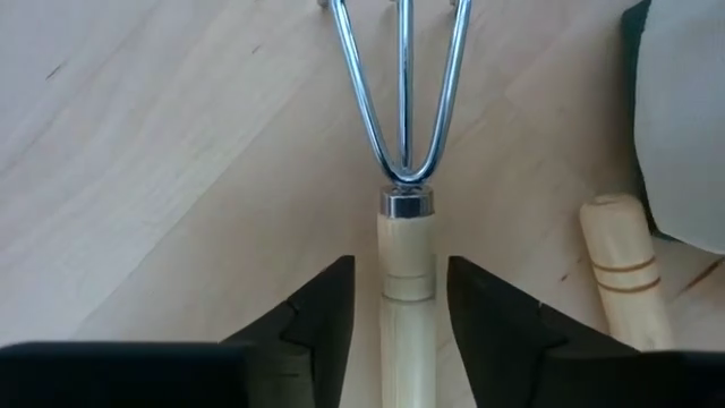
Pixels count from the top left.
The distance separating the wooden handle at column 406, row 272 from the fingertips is 0.6 cm.
